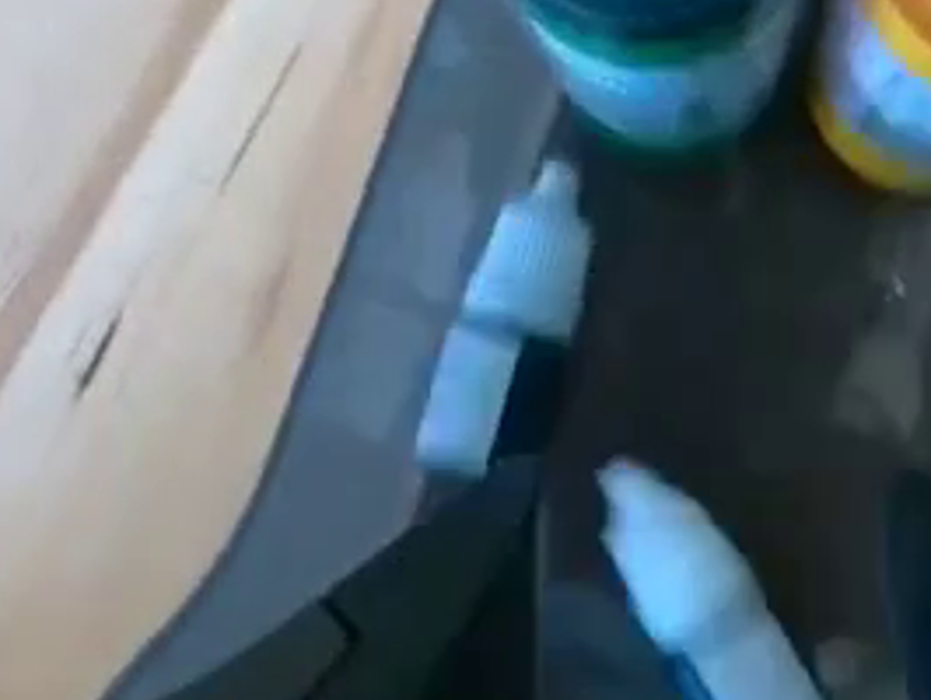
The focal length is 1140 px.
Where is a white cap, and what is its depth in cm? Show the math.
Position in the image: (530, 278)
Endpoints: (490, 234), (589, 258)
Apparent span = √((589 - 490)² + (258 - 234)²) = 102 px
True span ≈ 1.5 cm
Distance = focal length × true span / apparent span = 1140 × 1.5 / 102 = 16.8 cm
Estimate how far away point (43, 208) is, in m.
0.190
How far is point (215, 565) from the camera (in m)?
0.183
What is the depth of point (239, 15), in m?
0.190
